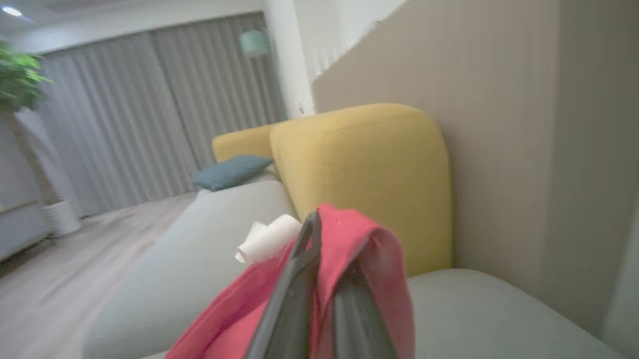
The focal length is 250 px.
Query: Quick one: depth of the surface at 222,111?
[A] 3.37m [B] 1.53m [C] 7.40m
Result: [A]
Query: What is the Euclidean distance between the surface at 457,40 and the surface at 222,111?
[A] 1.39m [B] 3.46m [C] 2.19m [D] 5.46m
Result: [B]
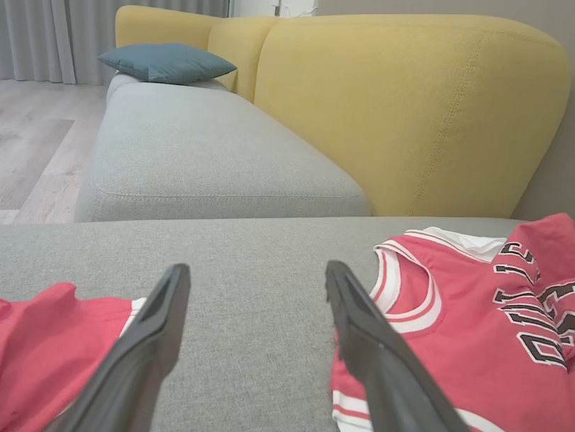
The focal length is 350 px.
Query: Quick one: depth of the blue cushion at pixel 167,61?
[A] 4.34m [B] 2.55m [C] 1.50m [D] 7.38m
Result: [C]
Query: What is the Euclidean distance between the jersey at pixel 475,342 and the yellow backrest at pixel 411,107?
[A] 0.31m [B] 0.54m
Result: [B]
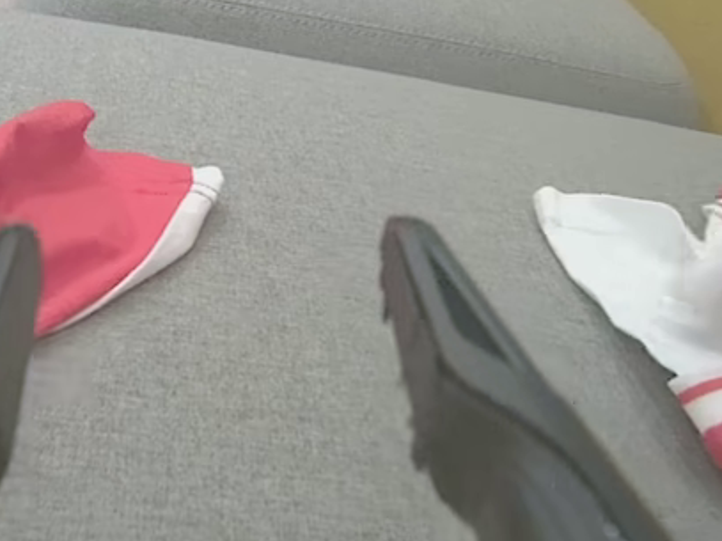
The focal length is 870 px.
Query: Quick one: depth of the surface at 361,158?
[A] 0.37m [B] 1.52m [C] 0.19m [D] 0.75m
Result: [A]
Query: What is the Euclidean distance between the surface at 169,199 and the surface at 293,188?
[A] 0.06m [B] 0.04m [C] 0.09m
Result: [A]
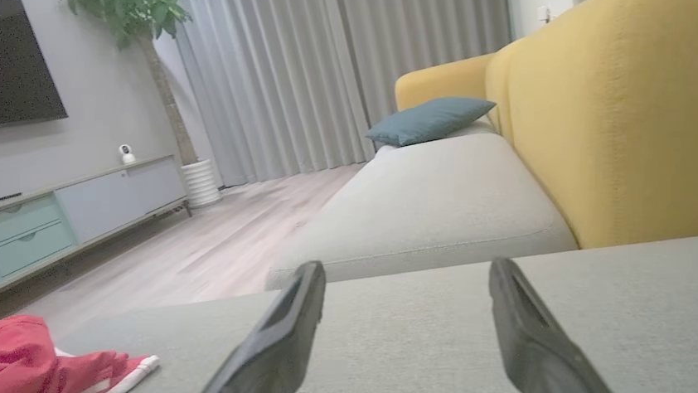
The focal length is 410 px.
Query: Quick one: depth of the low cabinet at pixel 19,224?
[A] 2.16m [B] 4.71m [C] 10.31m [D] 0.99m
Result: [A]
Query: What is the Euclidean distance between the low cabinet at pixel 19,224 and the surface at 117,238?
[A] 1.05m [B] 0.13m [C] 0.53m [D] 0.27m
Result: [A]
